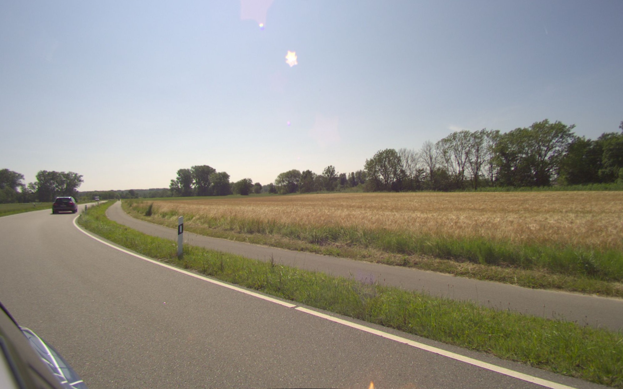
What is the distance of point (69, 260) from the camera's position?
824cm

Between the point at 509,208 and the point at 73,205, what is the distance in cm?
3737

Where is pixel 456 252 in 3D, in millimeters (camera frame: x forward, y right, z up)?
(8123, 3748, -1432)

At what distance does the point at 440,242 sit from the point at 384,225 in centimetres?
351

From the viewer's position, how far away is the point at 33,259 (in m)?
8.30

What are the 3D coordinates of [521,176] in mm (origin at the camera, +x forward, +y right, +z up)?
(68071, 45257, 3516)

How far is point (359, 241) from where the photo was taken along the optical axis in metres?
10.2

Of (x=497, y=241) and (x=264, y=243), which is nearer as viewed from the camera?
(x=497, y=241)

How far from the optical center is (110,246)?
10.9m

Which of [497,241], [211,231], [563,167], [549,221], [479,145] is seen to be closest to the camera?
[497,241]

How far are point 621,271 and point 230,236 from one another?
39.1ft

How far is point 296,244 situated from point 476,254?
5.51 metres

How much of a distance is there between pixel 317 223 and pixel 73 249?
27.5ft

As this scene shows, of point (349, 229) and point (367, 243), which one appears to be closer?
point (367, 243)

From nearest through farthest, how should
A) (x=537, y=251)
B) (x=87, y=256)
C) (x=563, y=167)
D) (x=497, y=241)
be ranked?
(x=537, y=251) → (x=497, y=241) → (x=87, y=256) → (x=563, y=167)

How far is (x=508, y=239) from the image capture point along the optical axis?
8.24m

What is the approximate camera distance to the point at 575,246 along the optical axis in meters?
7.14

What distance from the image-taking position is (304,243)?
1124cm

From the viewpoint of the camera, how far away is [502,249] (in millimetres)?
7533

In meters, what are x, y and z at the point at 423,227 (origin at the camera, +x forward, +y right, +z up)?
(10.75, 3.89, -1.10)

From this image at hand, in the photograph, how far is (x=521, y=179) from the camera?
221 feet

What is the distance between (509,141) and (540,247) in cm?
7162
